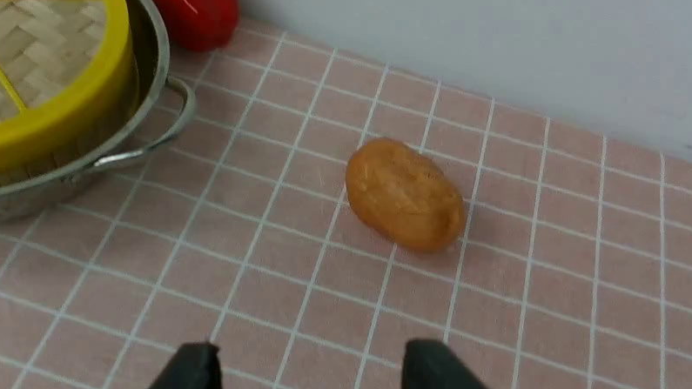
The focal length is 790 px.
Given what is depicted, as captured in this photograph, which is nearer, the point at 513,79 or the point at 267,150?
the point at 267,150

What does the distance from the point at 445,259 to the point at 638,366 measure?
0.14 metres

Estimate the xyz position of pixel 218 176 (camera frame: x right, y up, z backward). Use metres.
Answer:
(-0.096, 0.014, -0.584)

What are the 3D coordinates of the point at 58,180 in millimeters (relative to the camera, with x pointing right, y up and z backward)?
(-180, 9, -484)

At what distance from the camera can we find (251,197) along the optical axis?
0.58 metres

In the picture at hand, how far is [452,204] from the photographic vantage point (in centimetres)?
53.9

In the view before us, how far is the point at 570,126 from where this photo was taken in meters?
0.69

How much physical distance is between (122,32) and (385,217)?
0.719 feet

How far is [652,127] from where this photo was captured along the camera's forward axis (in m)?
0.68

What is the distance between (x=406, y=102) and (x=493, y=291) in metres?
0.19

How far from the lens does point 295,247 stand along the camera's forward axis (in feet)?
1.82

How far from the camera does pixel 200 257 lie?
0.54 m

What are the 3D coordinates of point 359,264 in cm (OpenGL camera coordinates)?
(1.0, -5.0, -55.6)

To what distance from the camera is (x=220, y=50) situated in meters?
0.67

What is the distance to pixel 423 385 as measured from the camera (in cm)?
10.9

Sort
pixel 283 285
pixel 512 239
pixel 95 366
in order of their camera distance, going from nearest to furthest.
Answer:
pixel 95 366 → pixel 283 285 → pixel 512 239

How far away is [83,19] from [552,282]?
37.4 cm

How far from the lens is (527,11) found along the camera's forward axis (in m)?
0.64

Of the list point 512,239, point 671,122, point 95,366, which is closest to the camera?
point 95,366

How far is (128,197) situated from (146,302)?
8.9 centimetres

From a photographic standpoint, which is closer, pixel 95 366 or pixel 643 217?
pixel 95 366

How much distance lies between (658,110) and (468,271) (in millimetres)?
231

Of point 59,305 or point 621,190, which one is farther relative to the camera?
point 621,190
